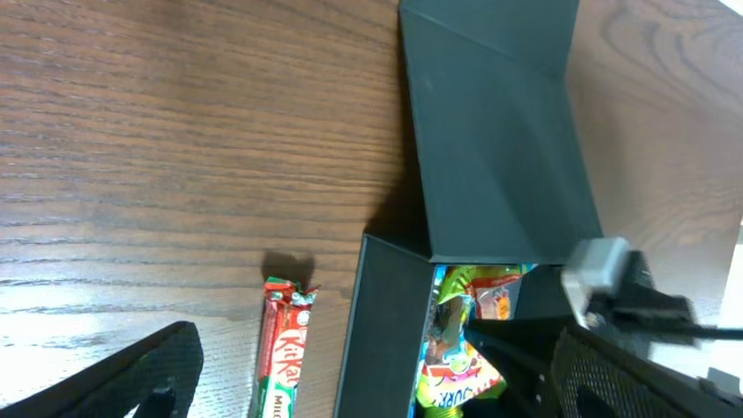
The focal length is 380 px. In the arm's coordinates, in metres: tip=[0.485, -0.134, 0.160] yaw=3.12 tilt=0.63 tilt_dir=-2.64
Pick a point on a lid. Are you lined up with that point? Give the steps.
Lid: at (506, 187)
Going straight down, the gripper lands at: (231, 227)
Offset right in the image: about 0.178 m
Offset up in the image: about 0.023 m
Image right, in the arm's axes = (cos(yaw), sin(yaw)) = (cos(3.12), sin(3.12)) = (-1.000, 0.022)
Image up, in the arm's axes = (-sin(yaw), cos(yaw)) = (-0.022, -1.000)
Move = offset right * image right + offset up * image up = 0.178 * (-1.000, 0.022) + 0.023 * (-0.022, -1.000) = (-0.179, -0.019) m
New position = tip + move = (0.485, -0.134) + (-0.179, -0.019) = (0.306, -0.153) m
Length of the move = sqrt((-0.179)^2 + (-0.019)^2) = 0.180 m
Lined up (within 0.02 m)? 0.180 >= 0.02, so no
